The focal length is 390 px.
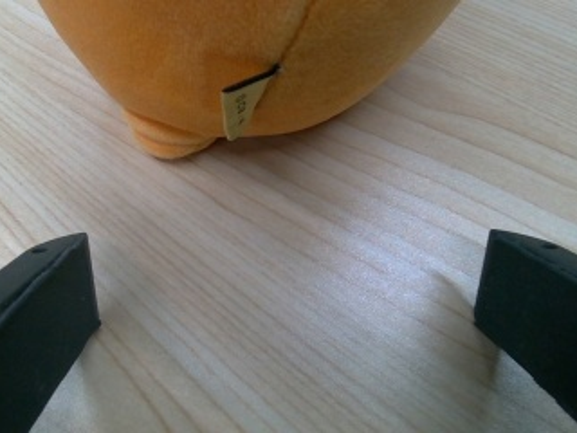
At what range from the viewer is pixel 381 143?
0.402 feet

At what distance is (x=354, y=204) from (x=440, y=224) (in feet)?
0.08

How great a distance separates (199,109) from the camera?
0.268ft

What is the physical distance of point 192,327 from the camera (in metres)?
0.09

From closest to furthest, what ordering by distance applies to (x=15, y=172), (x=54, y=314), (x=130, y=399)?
(x=54, y=314) → (x=130, y=399) → (x=15, y=172)

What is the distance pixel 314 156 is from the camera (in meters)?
0.12

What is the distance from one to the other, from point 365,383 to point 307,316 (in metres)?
0.02

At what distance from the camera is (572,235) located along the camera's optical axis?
113mm

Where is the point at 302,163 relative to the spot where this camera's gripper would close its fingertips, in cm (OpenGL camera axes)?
(0.6, 2.2, -0.4)

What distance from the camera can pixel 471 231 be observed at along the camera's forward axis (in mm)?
111

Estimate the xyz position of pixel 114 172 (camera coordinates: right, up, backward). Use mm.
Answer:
(-51, 13, -110)

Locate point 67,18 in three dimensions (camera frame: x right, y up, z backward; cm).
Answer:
(-4.0, 3.5, -6.6)

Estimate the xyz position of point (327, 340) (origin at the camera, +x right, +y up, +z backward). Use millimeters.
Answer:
(9, -29, -94)

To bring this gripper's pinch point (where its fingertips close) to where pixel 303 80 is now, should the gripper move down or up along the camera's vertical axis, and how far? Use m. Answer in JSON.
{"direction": "up", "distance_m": 0.032}

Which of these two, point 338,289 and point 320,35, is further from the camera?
point 338,289

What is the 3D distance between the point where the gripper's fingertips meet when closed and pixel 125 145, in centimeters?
5.5

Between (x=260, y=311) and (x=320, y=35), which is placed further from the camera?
(x=260, y=311)

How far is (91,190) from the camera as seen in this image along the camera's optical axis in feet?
0.35

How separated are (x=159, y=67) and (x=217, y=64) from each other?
0.01 metres

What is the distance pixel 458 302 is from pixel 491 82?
8.0 centimetres

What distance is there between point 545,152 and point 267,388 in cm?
10.7

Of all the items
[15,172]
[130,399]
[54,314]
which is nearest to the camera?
[54,314]

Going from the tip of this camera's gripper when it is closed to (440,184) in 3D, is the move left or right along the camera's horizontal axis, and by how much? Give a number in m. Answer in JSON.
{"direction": "right", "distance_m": 0.046}

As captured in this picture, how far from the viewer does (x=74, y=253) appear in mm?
70

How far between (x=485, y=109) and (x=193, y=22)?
0.11 m

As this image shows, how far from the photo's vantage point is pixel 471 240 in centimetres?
11.0

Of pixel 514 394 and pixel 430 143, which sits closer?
pixel 514 394
